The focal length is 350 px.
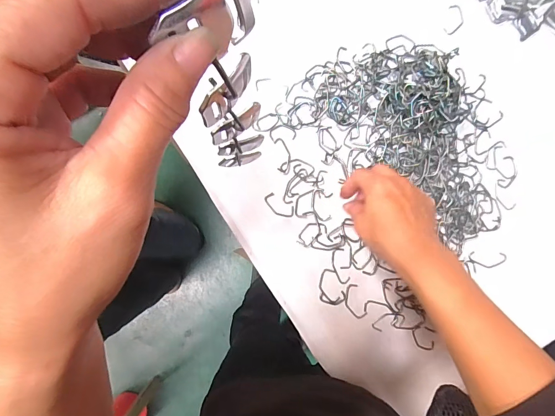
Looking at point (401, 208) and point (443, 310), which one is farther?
point (401, 208)

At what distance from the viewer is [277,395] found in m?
0.388

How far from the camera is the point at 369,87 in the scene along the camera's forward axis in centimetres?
40.5

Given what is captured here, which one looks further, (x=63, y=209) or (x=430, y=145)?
(x=430, y=145)

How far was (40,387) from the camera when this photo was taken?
0.377ft

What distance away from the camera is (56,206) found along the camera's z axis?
0.089 m

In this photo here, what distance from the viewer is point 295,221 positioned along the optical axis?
0.404m

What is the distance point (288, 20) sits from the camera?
413 millimetres

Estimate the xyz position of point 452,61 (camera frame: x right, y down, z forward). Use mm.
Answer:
(209, -175, 410)

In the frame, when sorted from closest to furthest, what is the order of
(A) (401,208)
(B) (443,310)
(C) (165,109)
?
1. (C) (165,109)
2. (B) (443,310)
3. (A) (401,208)

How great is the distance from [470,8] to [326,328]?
1.364ft

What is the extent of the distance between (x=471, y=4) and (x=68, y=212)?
1.620 feet

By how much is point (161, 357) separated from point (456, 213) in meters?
1.073

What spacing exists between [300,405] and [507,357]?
8.22 inches

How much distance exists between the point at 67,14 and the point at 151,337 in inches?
48.64

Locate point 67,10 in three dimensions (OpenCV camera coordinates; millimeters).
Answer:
(-49, -46, 81)

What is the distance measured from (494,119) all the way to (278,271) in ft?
1.029

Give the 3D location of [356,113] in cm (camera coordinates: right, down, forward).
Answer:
(9.3, -11.1, 40.4)

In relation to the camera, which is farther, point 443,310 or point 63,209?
point 443,310

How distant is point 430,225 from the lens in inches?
11.84

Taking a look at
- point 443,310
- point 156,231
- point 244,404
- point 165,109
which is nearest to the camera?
point 165,109

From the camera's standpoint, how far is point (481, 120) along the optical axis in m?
0.412

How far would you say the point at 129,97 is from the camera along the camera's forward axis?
98mm
